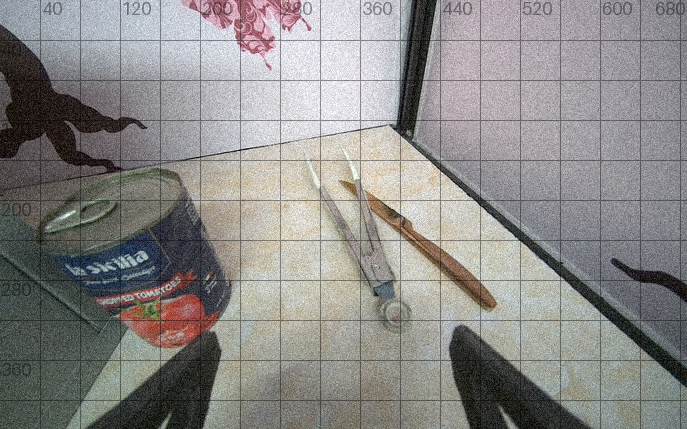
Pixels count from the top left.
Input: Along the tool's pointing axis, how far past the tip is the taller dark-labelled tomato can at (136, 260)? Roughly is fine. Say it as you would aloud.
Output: five centimetres
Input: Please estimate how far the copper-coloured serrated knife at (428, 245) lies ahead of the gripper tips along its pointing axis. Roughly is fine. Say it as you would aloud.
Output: fourteen centimetres
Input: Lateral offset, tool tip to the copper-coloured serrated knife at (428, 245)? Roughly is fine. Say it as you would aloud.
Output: right by ten centimetres
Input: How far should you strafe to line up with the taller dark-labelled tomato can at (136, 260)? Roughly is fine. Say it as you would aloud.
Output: left by eleven centimetres
